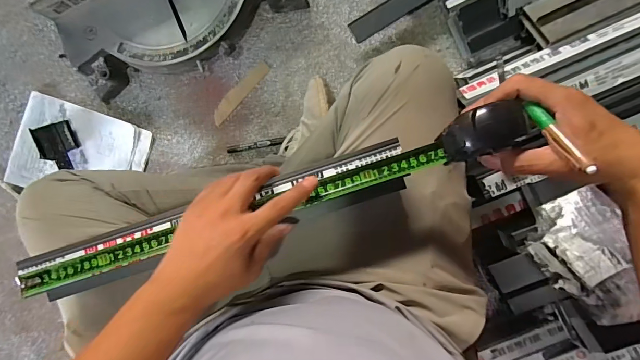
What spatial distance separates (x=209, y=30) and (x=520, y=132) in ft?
1.81

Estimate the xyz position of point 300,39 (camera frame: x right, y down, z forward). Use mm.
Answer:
(-43, -283, 745)

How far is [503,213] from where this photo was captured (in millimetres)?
670

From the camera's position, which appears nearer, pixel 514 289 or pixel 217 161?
pixel 514 289

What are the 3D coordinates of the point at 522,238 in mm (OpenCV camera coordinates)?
(315, 92, 622)

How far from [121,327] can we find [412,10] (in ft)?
2.27

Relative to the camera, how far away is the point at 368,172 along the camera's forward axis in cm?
39.5

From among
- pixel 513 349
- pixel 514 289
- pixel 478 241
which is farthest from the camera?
pixel 478 241

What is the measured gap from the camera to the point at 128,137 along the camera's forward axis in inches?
29.56

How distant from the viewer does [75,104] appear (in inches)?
29.82

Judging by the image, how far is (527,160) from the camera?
350mm

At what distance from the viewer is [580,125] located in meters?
0.34

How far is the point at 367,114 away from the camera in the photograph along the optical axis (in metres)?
0.50

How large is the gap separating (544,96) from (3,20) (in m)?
1.02

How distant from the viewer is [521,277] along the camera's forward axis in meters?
0.61

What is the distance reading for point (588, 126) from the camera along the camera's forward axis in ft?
1.11

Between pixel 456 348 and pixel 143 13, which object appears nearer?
pixel 456 348

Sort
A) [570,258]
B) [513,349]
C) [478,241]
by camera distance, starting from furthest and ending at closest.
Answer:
1. [478,241]
2. [513,349]
3. [570,258]

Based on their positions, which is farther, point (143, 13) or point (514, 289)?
point (143, 13)

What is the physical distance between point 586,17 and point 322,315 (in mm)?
625

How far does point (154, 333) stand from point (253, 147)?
0.48 metres

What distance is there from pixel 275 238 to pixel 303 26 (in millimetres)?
520

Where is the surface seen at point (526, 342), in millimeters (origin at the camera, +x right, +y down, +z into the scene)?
(347, 278, 672)
